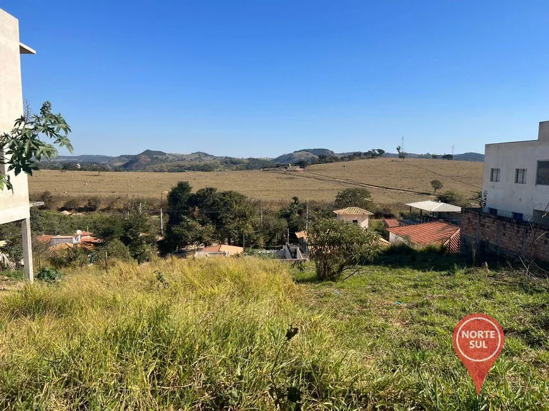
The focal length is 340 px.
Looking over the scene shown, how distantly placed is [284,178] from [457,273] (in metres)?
55.5

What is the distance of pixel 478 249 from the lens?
1283cm

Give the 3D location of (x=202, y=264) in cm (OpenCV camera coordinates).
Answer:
(-176, 144, 833)

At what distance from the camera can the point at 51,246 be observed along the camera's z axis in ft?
63.6

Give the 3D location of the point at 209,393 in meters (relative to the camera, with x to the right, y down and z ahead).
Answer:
(-0.47, 1.36, 2.47)

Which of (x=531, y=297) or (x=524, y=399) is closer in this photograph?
(x=524, y=399)

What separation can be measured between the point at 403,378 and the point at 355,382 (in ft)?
1.43

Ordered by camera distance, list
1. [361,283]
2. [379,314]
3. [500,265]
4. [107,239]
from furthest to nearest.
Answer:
[107,239] → [500,265] → [361,283] → [379,314]

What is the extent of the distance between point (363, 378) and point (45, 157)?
11.9 ft

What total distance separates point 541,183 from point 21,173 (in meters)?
16.7

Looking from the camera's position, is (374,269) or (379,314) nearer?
(379,314)

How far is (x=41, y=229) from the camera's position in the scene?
25.7 m

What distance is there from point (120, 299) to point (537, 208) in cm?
1483

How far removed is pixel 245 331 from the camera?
316cm

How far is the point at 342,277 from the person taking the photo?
9.44 meters

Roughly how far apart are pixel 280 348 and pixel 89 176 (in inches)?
2683

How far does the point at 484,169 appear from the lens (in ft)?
52.7

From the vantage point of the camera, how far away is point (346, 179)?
61156 millimetres

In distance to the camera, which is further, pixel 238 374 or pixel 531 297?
pixel 531 297

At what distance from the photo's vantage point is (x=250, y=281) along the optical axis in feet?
20.2

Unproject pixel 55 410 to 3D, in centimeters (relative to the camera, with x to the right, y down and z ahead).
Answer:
(-136, 128, 213)

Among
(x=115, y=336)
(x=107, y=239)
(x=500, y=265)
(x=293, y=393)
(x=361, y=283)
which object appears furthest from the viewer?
(x=107, y=239)

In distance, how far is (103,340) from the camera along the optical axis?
9.57 ft
